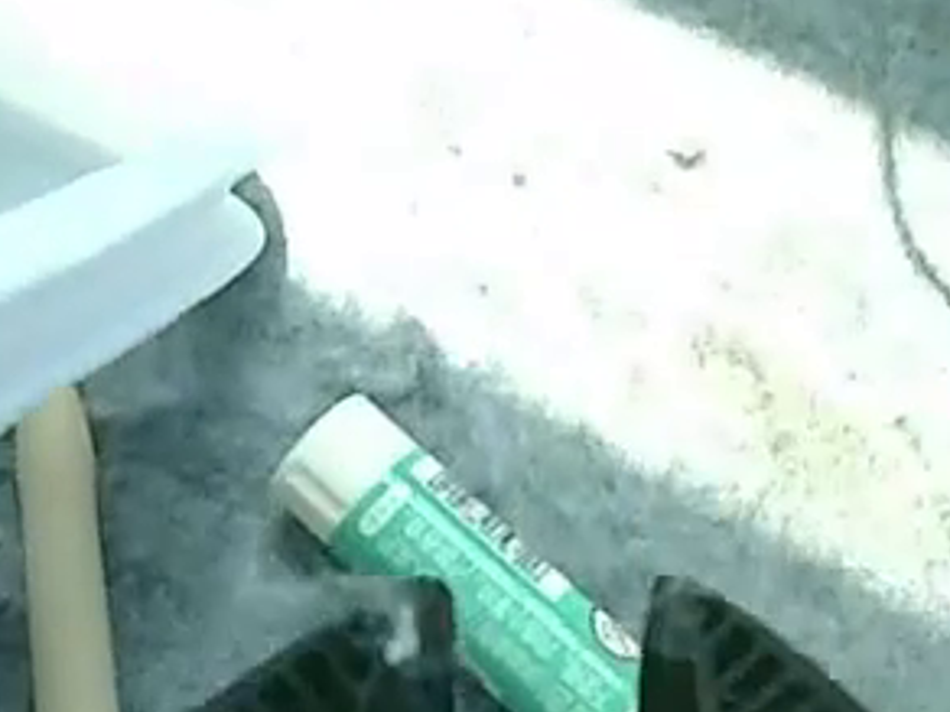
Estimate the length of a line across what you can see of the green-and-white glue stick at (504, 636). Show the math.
Actual size ≈ 1.7 cm
Opposite edges: (474, 670), (559, 577)
Apparent size = √((559 − 474)² + (670 − 577)²) = 126 px
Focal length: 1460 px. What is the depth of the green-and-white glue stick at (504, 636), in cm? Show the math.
Depth = focal length × actual size / apparent size = 1460 × 1.7 / 126 = 19.7 cm
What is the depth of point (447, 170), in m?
0.24
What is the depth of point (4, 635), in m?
0.21
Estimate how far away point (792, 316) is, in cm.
24.0
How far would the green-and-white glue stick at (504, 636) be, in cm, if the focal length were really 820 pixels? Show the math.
Depth = focal length × actual size / apparent size = 820 × 1.7 / 126 = 11.1 cm
